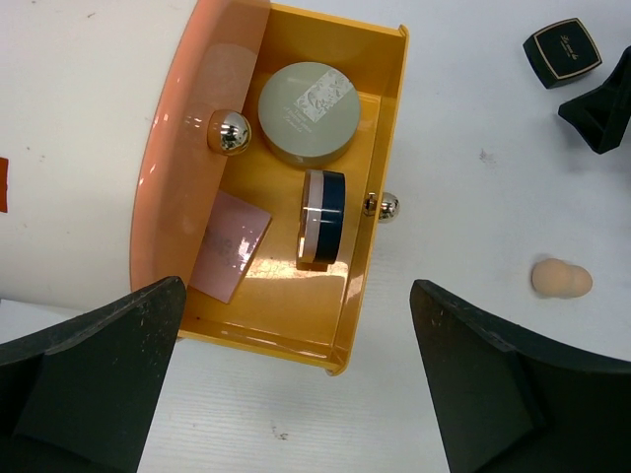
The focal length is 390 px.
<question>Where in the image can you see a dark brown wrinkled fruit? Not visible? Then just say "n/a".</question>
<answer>n/a</answer>
<question>Locate the orange plastic drawer with one point. Not visible? Then just say "n/a".</question>
<answer>(389, 108)</answer>
